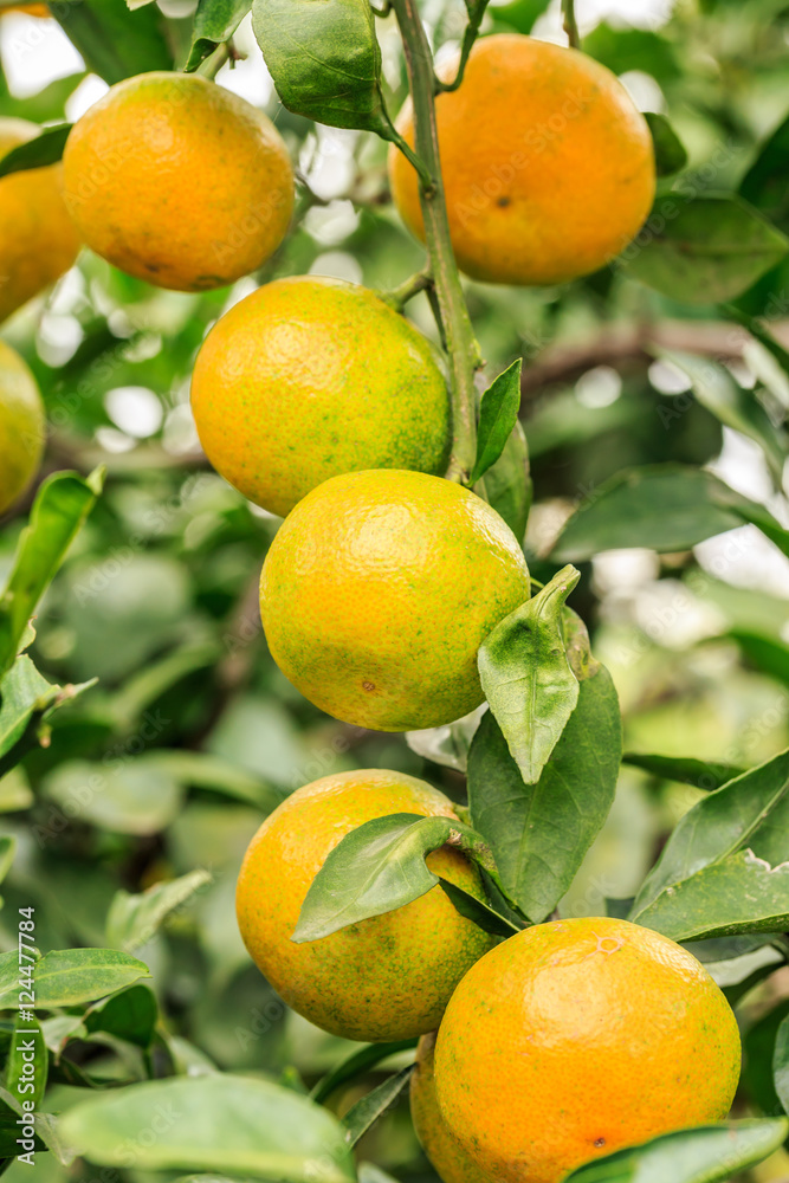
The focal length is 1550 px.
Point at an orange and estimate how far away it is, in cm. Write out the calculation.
Location: (388, 596)
Edges: (322, 708), (457, 485)
Apparent size = √((457 − 322)² + (708 − 485)²) = 261 px
Physical size ≈ 6.4 cm
Distance = focal length × physical size / apparent size = 1550 × 6.4 / 261 = 38.0 cm
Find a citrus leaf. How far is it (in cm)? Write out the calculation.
Location: (549, 803)
Edges: (509, 893), (601, 666)
Apparent size = √((601 − 509)² + (893 − 666)²) = 245 px
Physical size ≈ 6.4 cm
Distance = focal length × physical size / apparent size = 1550 × 6.4 / 245 = 40.5 cm
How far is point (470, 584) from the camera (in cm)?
38.3
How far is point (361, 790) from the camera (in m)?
0.415
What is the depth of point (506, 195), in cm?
48.9
